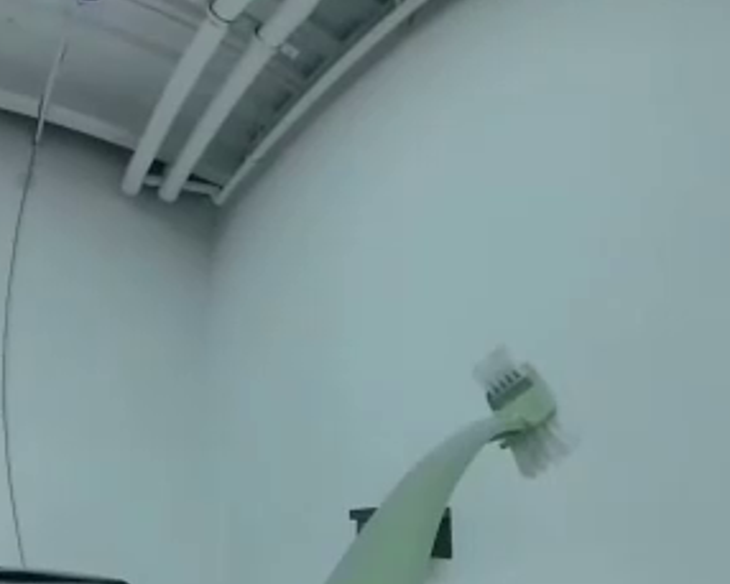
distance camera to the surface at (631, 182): 0.63 meters
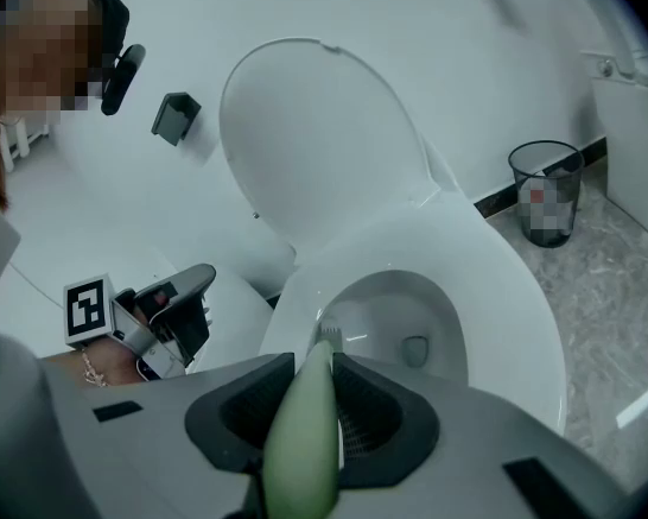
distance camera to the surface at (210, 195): 0.71 meters
